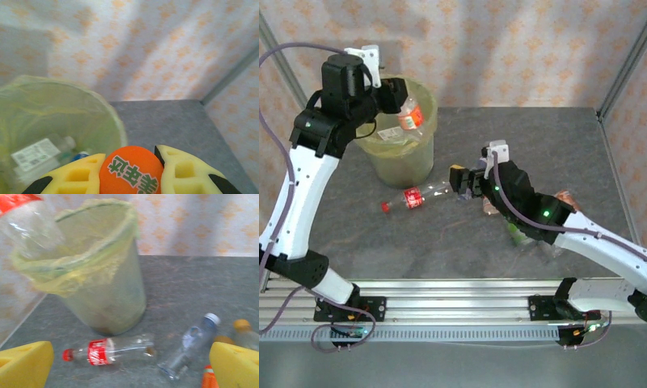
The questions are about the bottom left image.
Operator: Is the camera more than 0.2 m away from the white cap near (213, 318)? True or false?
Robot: True
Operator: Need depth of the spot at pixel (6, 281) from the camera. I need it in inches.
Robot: About 23.8 in
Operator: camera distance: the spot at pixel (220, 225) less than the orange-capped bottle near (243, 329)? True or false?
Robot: False
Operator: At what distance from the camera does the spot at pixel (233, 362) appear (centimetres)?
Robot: About 7.4 cm
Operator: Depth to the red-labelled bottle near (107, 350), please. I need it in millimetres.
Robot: About 368 mm
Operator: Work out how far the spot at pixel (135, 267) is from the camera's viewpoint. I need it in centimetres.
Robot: About 35.1 cm
